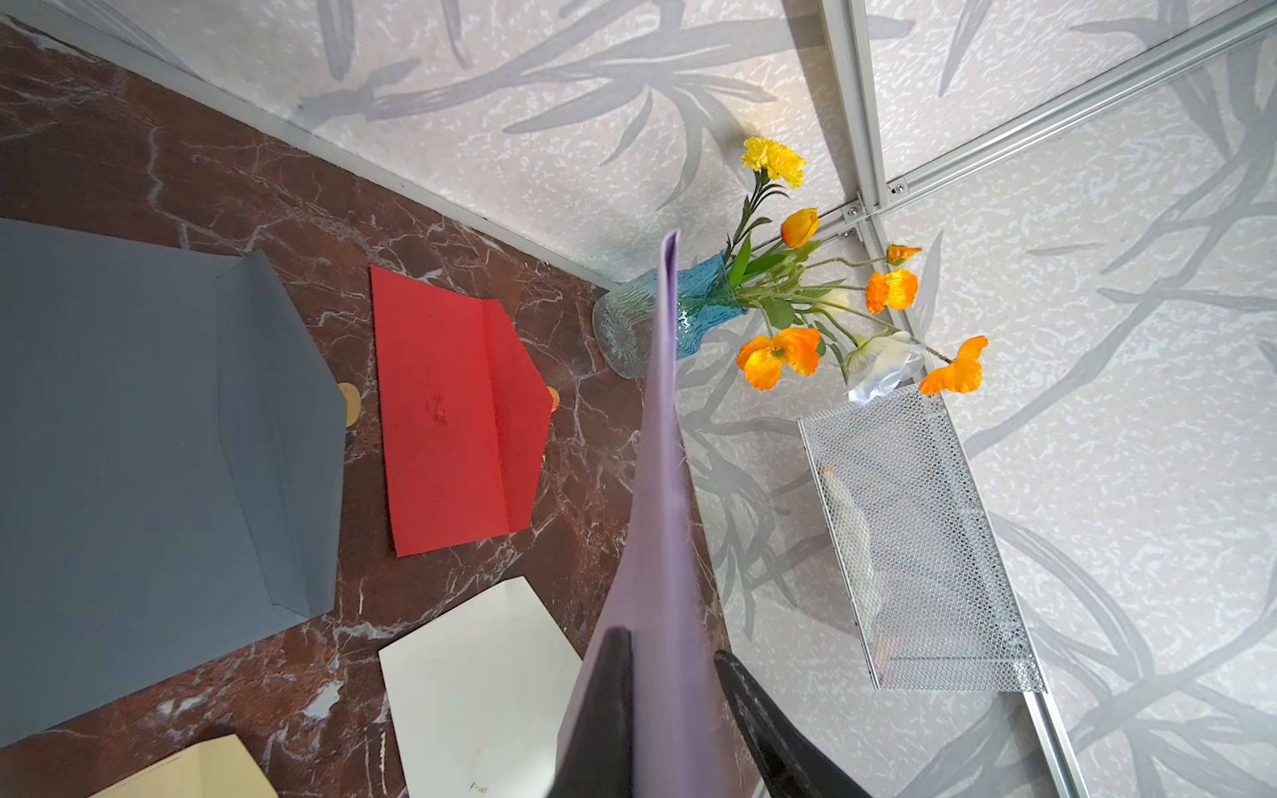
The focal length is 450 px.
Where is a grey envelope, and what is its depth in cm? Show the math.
Pixel: (138, 449)
Endpoints: (178, 249), (178, 673)
Apparent size = 673 − 249 = 424 px
True size ≈ 22.2 cm
Depth = focal length × true size ÷ apparent size = 450 × 22.2 ÷ 424 = 23.6 cm
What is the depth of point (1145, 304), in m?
0.551
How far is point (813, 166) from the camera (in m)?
0.613
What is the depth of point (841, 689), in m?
0.701
